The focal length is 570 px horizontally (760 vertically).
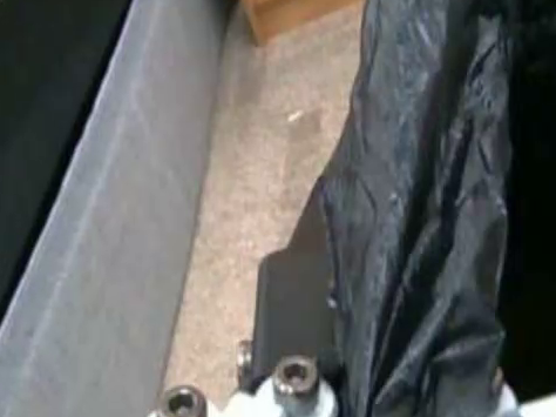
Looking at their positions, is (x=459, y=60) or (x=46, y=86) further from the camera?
(x=46, y=86)

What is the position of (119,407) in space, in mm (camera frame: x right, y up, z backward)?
(-159, -148, -569)

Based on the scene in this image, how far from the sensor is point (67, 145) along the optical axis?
2.045 ft

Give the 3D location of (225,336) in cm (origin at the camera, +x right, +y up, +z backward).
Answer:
(-6.0, -11.0, -65.3)

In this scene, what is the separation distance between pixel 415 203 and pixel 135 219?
22.75 inches

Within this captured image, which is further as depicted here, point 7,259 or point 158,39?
point 158,39

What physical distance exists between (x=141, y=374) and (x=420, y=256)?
55.3 cm

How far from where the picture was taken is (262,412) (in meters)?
0.090

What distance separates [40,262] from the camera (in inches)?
21.04

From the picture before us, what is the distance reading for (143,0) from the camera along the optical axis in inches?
32.12

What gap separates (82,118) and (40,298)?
0.201 meters

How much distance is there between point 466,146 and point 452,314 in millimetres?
26

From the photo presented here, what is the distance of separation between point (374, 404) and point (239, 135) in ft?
2.602

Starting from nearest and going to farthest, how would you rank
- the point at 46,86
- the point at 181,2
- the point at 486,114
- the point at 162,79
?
the point at 486,114 < the point at 46,86 < the point at 162,79 < the point at 181,2

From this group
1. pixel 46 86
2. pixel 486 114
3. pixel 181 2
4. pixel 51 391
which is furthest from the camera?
pixel 181 2

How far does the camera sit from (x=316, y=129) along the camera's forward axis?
808mm

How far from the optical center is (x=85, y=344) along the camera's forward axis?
538mm

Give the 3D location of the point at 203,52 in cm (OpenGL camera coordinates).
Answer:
(-11.9, 18.7, -93.0)

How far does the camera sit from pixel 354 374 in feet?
0.320

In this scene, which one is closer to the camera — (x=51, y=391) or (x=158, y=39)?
(x=51, y=391)

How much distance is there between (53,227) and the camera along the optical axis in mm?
560

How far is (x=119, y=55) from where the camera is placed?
735 mm

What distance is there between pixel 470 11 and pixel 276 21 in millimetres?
915
